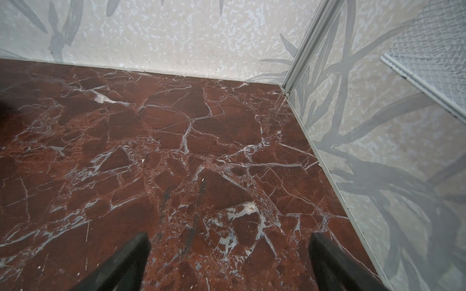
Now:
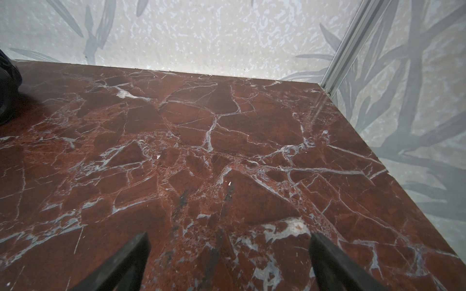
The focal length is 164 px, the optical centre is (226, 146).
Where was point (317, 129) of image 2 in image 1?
[273, 130]
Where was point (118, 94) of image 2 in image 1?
[96, 98]
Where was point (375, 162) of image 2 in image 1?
[311, 156]
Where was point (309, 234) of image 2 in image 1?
[258, 212]
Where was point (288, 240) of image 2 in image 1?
[243, 217]
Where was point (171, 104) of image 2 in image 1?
[149, 108]
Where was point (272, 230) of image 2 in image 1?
[233, 211]
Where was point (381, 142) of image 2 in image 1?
[321, 138]
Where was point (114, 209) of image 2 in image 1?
[112, 206]
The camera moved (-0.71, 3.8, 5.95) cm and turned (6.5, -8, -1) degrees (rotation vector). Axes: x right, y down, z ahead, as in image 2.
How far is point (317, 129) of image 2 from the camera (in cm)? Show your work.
In image 1: (273, 130)
Lens distortion: small
Without the rotation = (273, 130) rotated by (-6.5, 8, 1) degrees = (299, 149)
Disparity in y = 149 - 129 = 20 px
Pixels from centre = 149 - 146 = 3 px
Depth = (focal length × move down - pixels from centre × move ahead) / disparity = (164 × 3.8 - 3 × 5.95) / 20 = (623.2 - 17.85) / 20 = 605.35 / 20 = 30.3 cm
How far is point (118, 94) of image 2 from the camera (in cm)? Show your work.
In image 1: (96, 98)
Lens distortion: small
Without the rotation = (96, 98) rotated by (-6.5, 8, 1) degrees = (133, 119)
Disparity in y = 119 - 94 = 25 px
Pixels from centre = 119 - 146 = -27 px
Depth = (focal length × move down - pixels from centre × move ahead) / disparity = (164 × 3.8 - (-27) × 5.95) / 25 = (623.2 - (-160.65)) / 25 = 783.85 / 25 = 31.4 cm
